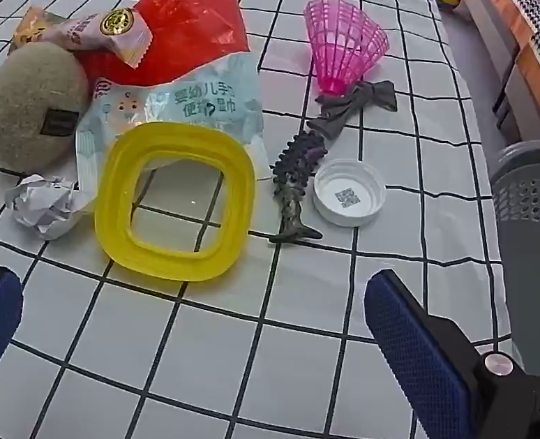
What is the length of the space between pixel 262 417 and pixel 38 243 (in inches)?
5.64

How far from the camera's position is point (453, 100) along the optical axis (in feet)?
0.96

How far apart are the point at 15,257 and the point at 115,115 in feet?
0.31

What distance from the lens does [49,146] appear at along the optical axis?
0.697 ft

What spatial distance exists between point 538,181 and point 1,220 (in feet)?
1.40

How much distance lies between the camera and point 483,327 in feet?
0.61

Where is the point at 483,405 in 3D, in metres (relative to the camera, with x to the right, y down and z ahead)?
(0.042, 0.037, 0.070)

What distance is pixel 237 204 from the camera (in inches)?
8.01

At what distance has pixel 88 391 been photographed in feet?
0.54

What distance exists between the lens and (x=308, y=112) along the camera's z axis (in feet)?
0.91

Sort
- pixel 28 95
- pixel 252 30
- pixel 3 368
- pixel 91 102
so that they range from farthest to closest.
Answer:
pixel 252 30 → pixel 91 102 → pixel 28 95 → pixel 3 368

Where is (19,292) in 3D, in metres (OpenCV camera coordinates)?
(-0.066, 0.022, 0.101)

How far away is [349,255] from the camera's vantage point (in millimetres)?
216

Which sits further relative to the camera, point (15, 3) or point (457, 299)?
point (15, 3)

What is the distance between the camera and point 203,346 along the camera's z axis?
184 millimetres

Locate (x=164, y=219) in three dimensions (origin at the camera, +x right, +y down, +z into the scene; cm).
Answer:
(-5.5, 0.0, 22.0)

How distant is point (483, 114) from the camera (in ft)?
4.86

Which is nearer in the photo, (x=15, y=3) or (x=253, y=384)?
(x=253, y=384)

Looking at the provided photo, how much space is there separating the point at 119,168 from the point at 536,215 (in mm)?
387

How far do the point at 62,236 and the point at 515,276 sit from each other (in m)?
0.45

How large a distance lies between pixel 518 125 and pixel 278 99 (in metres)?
1.27

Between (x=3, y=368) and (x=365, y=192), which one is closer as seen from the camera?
(x=3, y=368)

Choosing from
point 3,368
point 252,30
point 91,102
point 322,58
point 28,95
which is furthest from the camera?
point 252,30
